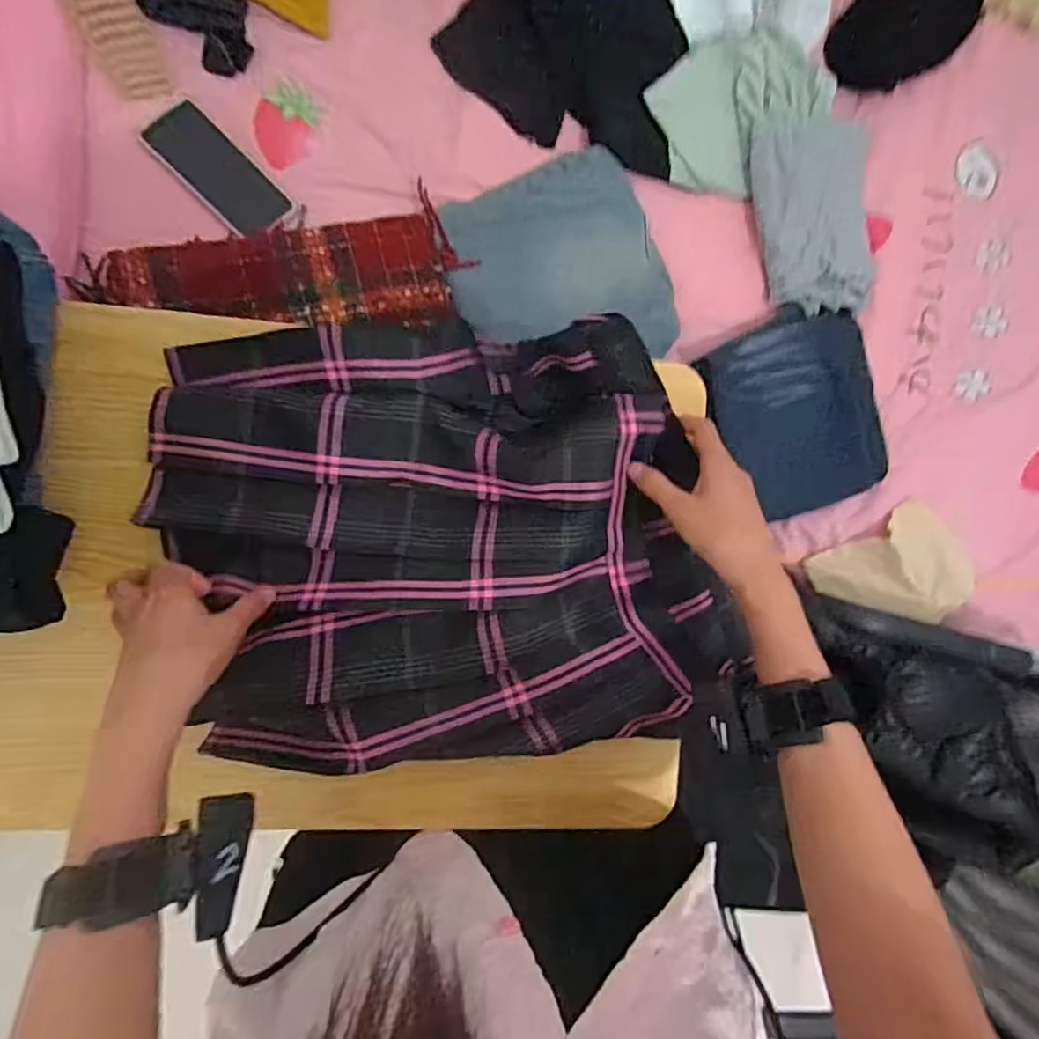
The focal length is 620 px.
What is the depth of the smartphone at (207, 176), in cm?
73.9
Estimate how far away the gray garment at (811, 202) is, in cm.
81.1
